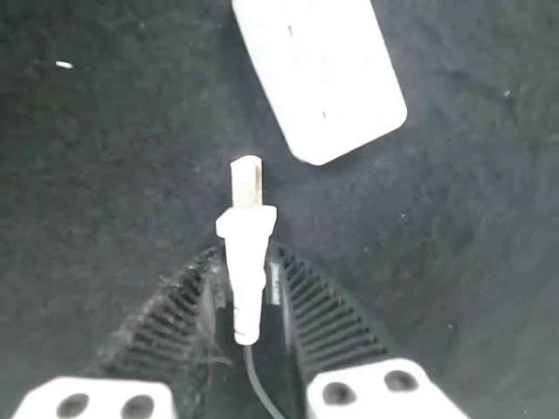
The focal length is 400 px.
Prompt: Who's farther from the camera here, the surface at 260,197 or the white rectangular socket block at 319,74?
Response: surface at 260,197

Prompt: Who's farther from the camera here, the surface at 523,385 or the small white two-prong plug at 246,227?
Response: surface at 523,385

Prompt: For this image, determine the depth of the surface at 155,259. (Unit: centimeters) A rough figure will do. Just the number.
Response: 12

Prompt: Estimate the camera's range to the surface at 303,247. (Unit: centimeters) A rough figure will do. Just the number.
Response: 13

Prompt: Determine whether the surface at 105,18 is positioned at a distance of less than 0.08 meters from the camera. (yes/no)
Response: No

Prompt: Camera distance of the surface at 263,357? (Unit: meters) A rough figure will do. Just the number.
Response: 0.13

